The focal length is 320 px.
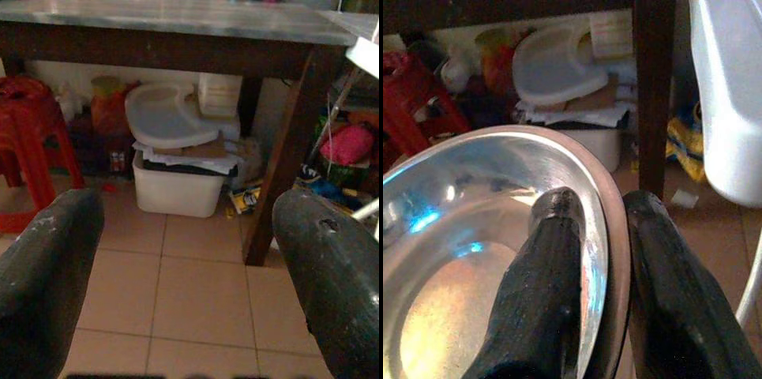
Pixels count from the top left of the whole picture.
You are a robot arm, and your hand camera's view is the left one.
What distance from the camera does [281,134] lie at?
2.459 feet

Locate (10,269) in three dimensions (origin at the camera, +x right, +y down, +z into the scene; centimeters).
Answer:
(-3.5, 1.5, 6.0)

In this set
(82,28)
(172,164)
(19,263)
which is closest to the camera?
(19,263)

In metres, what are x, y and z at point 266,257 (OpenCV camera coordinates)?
(0.247, 0.219, 1.051)

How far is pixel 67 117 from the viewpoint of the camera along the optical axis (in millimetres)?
1137

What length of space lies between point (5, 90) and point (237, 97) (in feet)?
2.339

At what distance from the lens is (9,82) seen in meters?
0.879

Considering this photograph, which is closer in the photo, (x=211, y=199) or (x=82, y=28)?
(x=82, y=28)

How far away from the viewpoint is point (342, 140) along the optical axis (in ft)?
3.596

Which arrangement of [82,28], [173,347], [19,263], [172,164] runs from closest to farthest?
1. [19,263]
2. [82,28]
3. [173,347]
4. [172,164]

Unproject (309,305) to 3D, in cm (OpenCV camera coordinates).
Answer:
(2.9, 2.8, 7.9)

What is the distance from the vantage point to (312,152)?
3.680 ft

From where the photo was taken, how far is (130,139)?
1.182 m

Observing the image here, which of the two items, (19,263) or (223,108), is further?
(223,108)

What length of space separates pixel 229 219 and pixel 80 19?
31.83 inches

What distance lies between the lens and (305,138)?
0.730m

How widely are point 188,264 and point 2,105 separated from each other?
687 mm

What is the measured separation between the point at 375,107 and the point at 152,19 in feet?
2.502

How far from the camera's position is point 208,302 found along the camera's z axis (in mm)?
916

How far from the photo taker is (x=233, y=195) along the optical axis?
1124mm

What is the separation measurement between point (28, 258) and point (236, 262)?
39.58 inches

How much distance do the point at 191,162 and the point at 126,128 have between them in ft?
1.028

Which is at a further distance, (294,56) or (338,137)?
(338,137)
